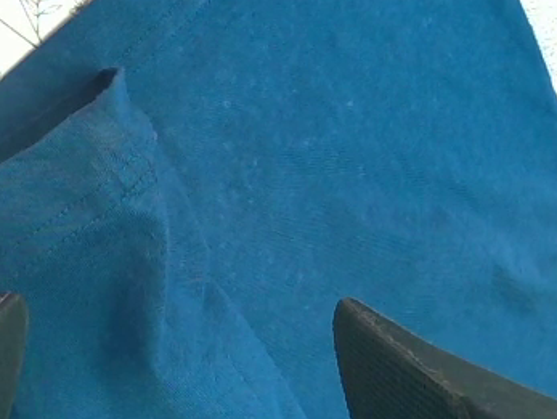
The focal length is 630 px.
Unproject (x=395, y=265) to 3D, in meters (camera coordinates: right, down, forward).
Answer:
(0.049, 0.024, 0.278)

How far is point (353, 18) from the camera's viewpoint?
0.258 metres

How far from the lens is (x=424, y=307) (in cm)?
29.1

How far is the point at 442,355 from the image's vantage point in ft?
0.361

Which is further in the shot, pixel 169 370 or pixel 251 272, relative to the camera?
pixel 251 272

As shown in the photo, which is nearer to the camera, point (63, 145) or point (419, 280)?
point (63, 145)

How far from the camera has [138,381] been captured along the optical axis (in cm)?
18.2

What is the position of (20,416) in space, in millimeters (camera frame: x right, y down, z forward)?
(-73, 59, 169)

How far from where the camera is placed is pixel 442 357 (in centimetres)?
10.9

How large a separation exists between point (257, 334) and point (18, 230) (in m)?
0.108

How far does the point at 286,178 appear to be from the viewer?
0.792ft

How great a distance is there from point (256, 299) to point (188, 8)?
106mm

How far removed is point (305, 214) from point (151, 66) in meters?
0.083

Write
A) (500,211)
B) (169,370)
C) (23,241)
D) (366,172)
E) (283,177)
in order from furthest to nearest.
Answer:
(500,211) > (366,172) > (283,177) > (169,370) > (23,241)

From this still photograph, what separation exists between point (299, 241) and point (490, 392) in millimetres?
156

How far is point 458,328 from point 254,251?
124 millimetres

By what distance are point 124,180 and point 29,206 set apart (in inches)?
1.01

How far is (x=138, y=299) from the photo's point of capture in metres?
0.177

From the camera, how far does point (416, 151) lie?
283mm

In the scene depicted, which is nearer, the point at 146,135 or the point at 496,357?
the point at 146,135

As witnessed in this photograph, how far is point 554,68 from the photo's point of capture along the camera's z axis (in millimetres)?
347

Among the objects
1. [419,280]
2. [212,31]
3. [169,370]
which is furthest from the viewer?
[419,280]

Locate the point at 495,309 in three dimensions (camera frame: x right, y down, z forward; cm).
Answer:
(10.3, 4.8, 32.0)
